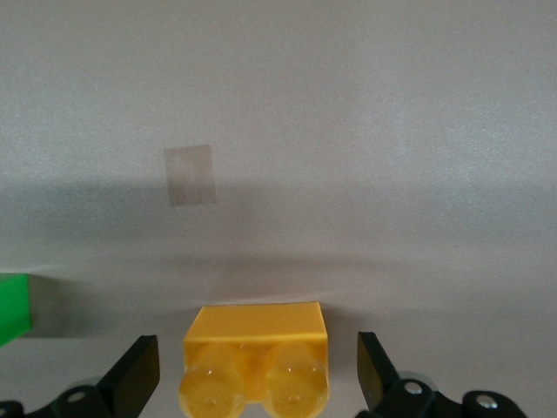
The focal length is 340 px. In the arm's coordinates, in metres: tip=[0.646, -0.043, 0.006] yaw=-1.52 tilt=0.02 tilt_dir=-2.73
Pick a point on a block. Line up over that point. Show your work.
Block: at (248, 353)
Where the gripper would land: (260, 340)
Gap right in the image ≈ -0.004 m
Gap up in the image ≈ 0.004 m
Image right, in the arm's axes = (cos(yaw), sin(yaw)) = (cos(-1.52), sin(-1.52)) = (0.051, -0.999)
Image up, in the arm's axes = (-sin(yaw), cos(yaw)) = (0.999, 0.051)
Move = gap right * image right + gap up * image up = -0.004 * (0.051, -0.999) + 0.004 * (0.999, 0.051) = (0.004, 0.004) m
New position = tip + move = (0.646, -0.043) + (0.004, 0.004) = (0.650, -0.039) m
Distance to move = sqrt(0.004^2 + 0.004^2) = 0.006 m
Already lined up (within 0.02 m)? 0.006 < 0.02, so yes
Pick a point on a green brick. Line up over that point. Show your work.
Green brick: at (14, 285)
Where the gripper would land: (260, 340)
Gap right in the image ≈ -0.122 m
Gap up in the image ≈ 0.029 m
Image right, in the arm's axes = (cos(yaw), sin(yaw)) = (cos(-1.52), sin(-1.52)) = (0.051, -0.999)
Image up, in the arm's axes = (-sin(yaw), cos(yaw)) = (0.999, 0.051)
Move = gap right * image right + gap up * image up = -0.122 * (0.051, -0.999) + 0.029 * (0.999, 0.051) = (0.023, 0.123) m
New position = tip + move = (0.646, -0.043) + (0.023, 0.123) = (0.669, 0.080) m
Distance to move = sqrt(0.023^2 + 0.123^2) = 0.125 m
Already lined up (within 0.02 m)? 0.125 >= 0.02, so no
